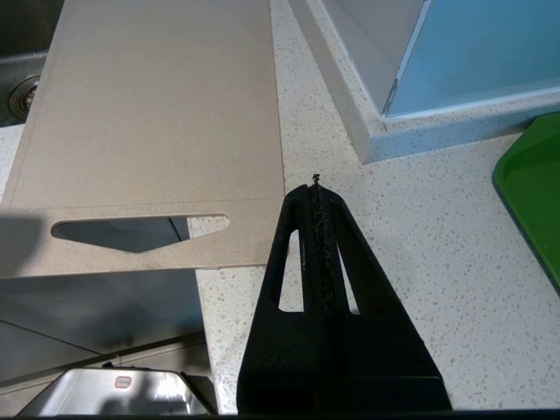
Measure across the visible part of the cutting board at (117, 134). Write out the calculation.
Real size ≈ 25.6 cm
Endpoints: (20, 140), (279, 126)
Apparent size = sqrt((279 - 20)^2 + (140 - 126)^2) = 259 px
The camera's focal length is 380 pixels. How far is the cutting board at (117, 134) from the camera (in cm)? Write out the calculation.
Depth = focal length * real size / apparent size = 380 * 25.6 / 259 = 37.6 cm
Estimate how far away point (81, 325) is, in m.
0.766
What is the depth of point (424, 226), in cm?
33.3
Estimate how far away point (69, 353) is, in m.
0.925
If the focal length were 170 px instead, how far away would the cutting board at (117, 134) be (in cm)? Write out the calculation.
Depth = focal length * real size / apparent size = 170 * 25.6 / 259 = 16.8 cm
